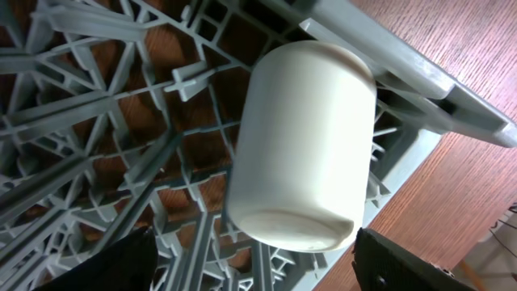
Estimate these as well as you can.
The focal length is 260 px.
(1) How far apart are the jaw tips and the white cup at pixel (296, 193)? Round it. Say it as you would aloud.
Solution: Two centimetres
